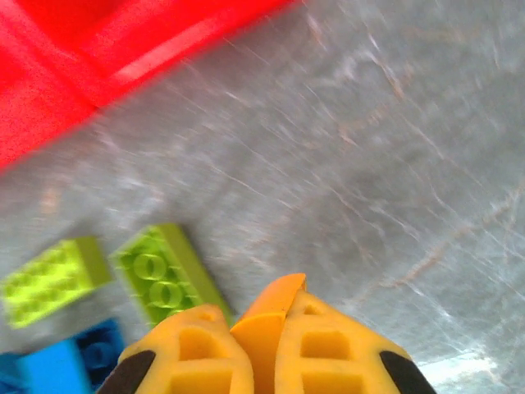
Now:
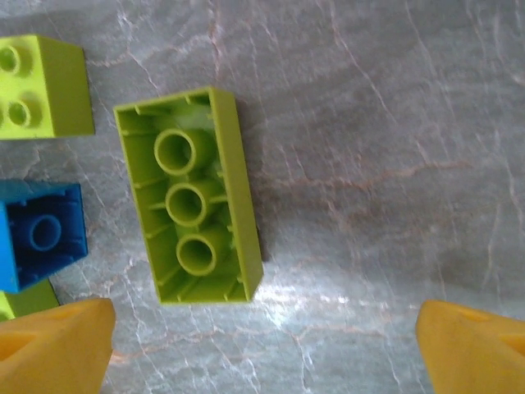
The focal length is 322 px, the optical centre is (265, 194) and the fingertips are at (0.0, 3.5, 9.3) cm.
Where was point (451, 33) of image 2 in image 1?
[265, 141]
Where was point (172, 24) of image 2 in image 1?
[132, 200]
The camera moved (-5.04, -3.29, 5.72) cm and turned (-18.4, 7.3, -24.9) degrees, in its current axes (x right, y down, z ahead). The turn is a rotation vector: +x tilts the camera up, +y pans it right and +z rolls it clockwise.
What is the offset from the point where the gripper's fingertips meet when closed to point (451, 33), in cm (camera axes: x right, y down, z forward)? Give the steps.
Match in image 1: (265, 141)
Lens distortion: small
Corrected for the turn = (265, 141) rotated by (18.4, -7.3, 24.9) degrees = (272, 24)
Disparity in x = 272 − 451 = -179 px
Pixels from centre = 272 − 265 = 7 px
Depth = (focal length × move right − pixels from centre × move ahead) / disparity = (322 × (-5.04) − 7 × 5.72) / (-179) = (-1622.88 − 40.04) / (-179) = -1662.92 / (-179) = 9.3 cm
Right of the camera = (x − centre x) × depth / focal length = (451 − 265) × 9.3 / 322 = 5.4 cm
Down from the camera = (y − centre y) × depth / focal length = (33 − 194) × 9.3 / 322 = -4.7 cm
From the fingertips = (right, down, depth) − fingertips = (5.4, -4.7, 9.3) − (0.0, 3.5, 9.3) = (5.4, -8.2, 0.0) cm
Between the fingers? no
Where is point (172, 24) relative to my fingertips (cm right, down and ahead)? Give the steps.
Match in image 1: (132, 200)
Lens distortion: small
Corrected for the turn = (132, 200) rotated by (18.4, -7.3, 24.9) degrees = (105, 17)
Disparity in x = 105 − 172 = -67 px
Pixels from centre = 105 − 265 = -160 px
Depth = (focal length × move right − pixels from centre × move ahead) / disparity = (322 × (-5.04) − (-160) × 5.72) / (-67) = (-1622.88 − (-915.2)) / (-67) = -707.68 / (-67) = 10.6 cm
Right of the camera = (x − centre x) × depth / focal length = (172 − 265) × 10.6 / 322 = -3.1 cm
Down from the camera = (y − centre y) × depth / focal length = (24 − 194) × 10.6 / 322 = -5.6 cm
From the fingertips = (right, down, depth) − fingertips = (-3.1, -5.6, 10.6) − (0.0, 3.5, 9.3) = (-3.1, -9.1, 1.3) cm
Between the fingers? no
